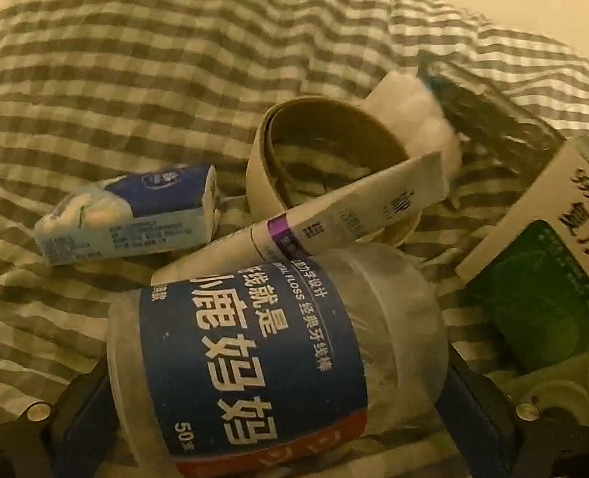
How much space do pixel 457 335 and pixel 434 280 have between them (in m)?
0.027

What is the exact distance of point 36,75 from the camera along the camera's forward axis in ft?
0.469

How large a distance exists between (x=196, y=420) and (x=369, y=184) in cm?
7.7

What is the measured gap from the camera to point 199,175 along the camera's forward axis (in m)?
0.134

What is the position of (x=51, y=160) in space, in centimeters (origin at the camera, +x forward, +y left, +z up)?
(14.4, 12.3, 4.0)

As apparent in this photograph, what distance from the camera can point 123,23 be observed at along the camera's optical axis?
0.152 metres

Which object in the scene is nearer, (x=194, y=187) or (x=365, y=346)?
(x=365, y=346)

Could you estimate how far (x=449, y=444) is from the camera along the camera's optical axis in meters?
0.089

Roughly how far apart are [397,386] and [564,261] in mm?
66

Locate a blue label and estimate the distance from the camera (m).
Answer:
(272, 358), 0.076 m

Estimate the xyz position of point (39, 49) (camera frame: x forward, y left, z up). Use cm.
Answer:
(14.2, 14.7, 11.1)

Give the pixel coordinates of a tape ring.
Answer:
(324, 146)

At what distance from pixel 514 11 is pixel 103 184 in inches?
15.12

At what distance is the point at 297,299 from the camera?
84 mm

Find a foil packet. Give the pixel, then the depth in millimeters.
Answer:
(484,117), 154 millimeters

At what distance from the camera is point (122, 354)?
0.237 feet

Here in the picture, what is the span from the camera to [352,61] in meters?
0.199

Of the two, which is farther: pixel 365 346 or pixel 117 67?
pixel 117 67

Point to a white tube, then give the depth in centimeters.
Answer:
[340,209], 10.2 centimeters

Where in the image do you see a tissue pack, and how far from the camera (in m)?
(130, 215), 0.112 m

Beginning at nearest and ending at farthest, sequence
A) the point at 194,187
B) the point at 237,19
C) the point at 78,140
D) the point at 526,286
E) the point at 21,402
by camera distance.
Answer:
the point at 21,402
the point at 526,286
the point at 194,187
the point at 78,140
the point at 237,19

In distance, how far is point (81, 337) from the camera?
0.105 meters
